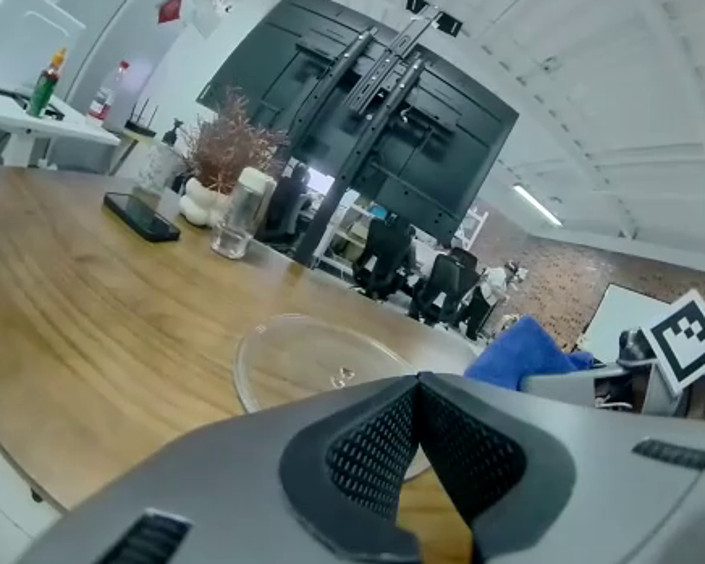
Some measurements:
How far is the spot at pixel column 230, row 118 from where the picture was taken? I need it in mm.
I'd estimate 437 mm.

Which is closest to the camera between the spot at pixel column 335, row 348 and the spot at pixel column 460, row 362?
The spot at pixel column 335, row 348, by the look of it.

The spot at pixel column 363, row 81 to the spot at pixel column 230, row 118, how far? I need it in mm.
~511 mm

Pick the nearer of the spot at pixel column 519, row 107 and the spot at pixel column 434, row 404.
The spot at pixel column 434, row 404 is the nearer one.

